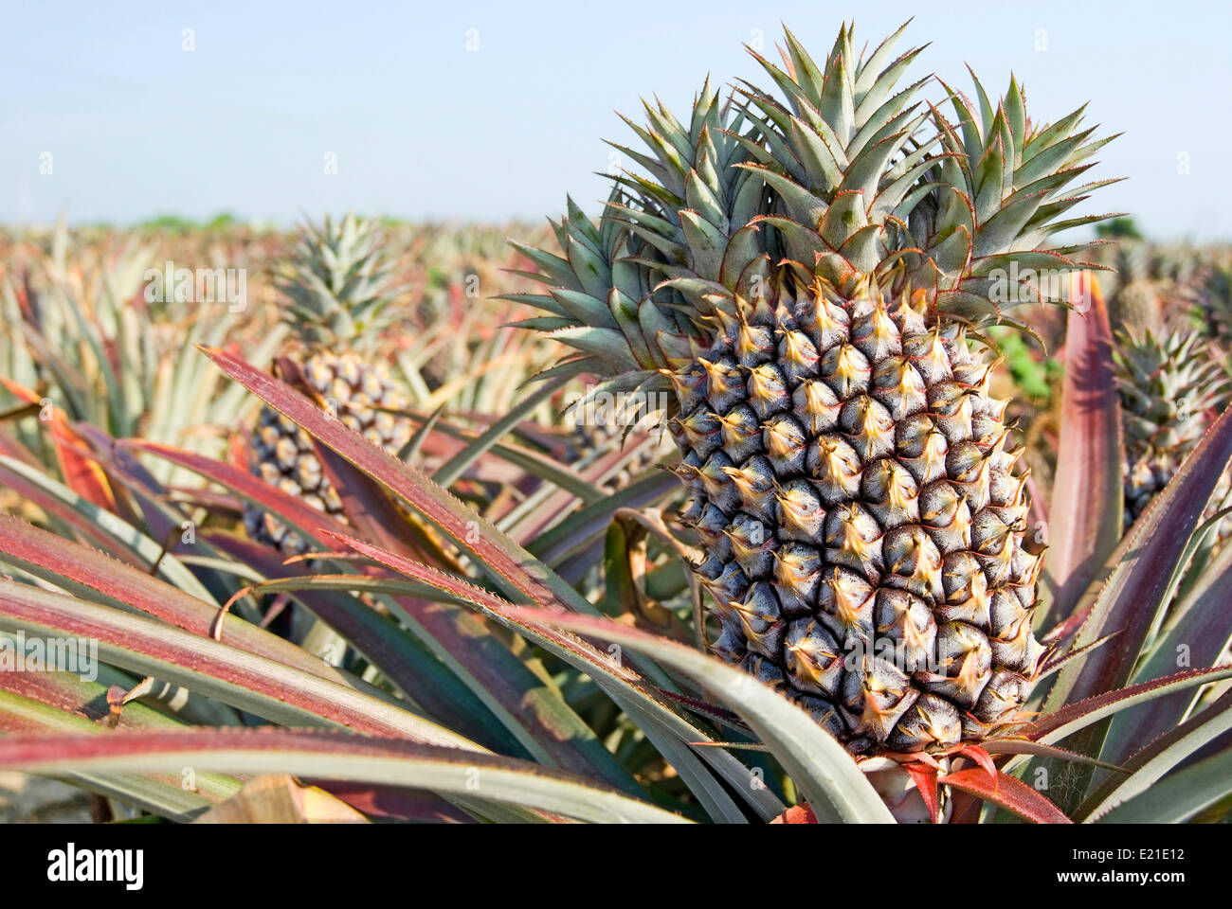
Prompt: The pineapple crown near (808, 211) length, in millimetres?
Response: 247 mm

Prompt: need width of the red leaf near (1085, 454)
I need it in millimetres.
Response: 34 mm

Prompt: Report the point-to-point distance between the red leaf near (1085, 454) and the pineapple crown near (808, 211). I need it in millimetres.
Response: 273 mm

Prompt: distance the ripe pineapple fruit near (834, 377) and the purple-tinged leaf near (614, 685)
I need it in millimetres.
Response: 145 mm

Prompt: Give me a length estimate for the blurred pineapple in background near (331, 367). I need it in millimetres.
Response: 263 mm

